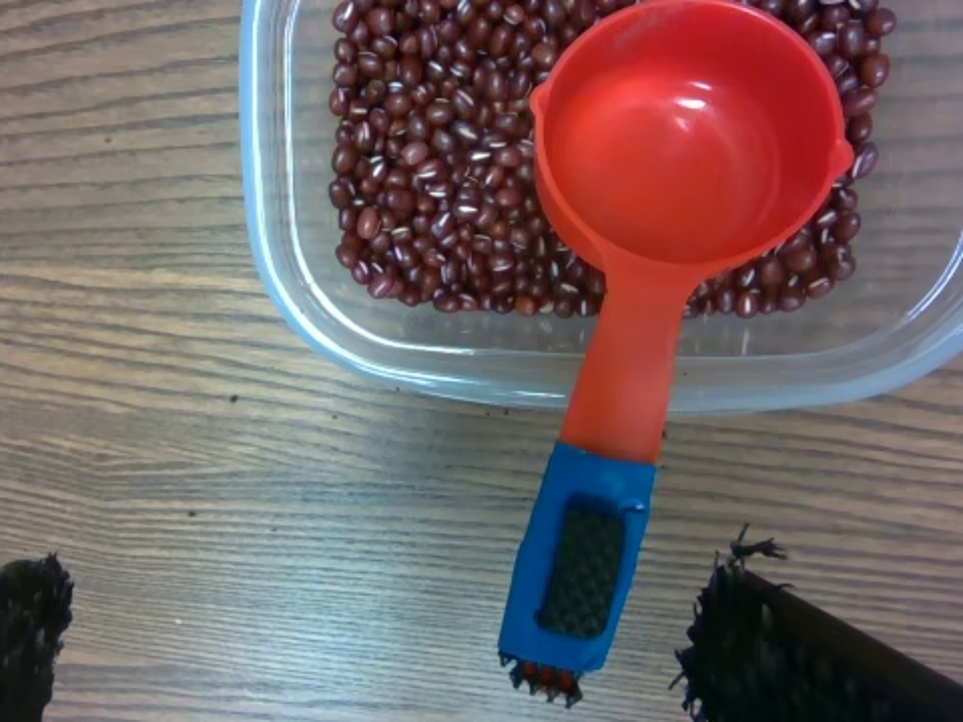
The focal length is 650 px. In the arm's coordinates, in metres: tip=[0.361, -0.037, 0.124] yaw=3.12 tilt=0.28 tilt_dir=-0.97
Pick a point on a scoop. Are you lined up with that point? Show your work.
Scoop: at (695, 151)
Where the gripper would land: (453, 382)
Offset right in the image ≈ 0.060 m
Offset up in the image ≈ 0.071 m
Image right, in the arm's axes = (cos(yaw), sin(yaw)) = (cos(3.12), sin(3.12)) = (-1.000, 0.022)
Image up, in the arm's axes = (-sin(yaw), cos(yaw)) = (-0.022, -1.000)
Move = offset right × image right + offset up × image up = 0.060 × (-1.000, 0.022) + 0.071 × (-0.022, -1.000) = (-0.062, -0.070) m
Goal = tip + move = (0.361, -0.037) + (-0.062, -0.070) = (0.299, -0.107) m
Length of the move = √((-0.062)² + (-0.070)²) = 0.094 m
Lined up (within 0.02 m)? 0.094 ≥ 0.02, so no
